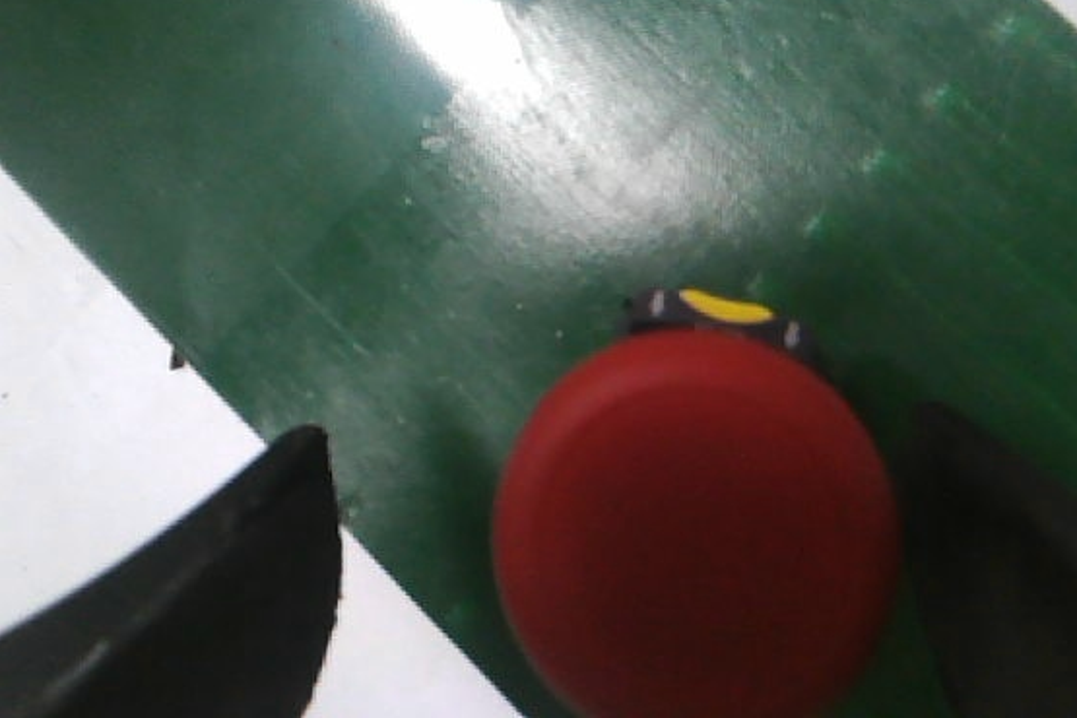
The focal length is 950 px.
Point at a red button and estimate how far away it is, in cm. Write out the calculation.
Position in the image: (697, 519)
Opposite edges: (495, 523), (895, 523)
Size in the image = 895 - 495 = 400 px
Real size ≈ 4.7 cm
Distance = focal length · real size / size in the image = 950 · 4.7 / 400 = 11.2 cm
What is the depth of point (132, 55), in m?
0.176
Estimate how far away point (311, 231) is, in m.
0.171
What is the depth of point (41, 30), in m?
0.177
